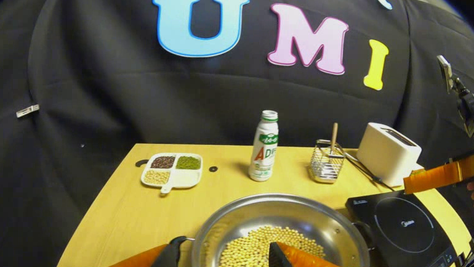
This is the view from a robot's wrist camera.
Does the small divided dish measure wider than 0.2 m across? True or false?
False
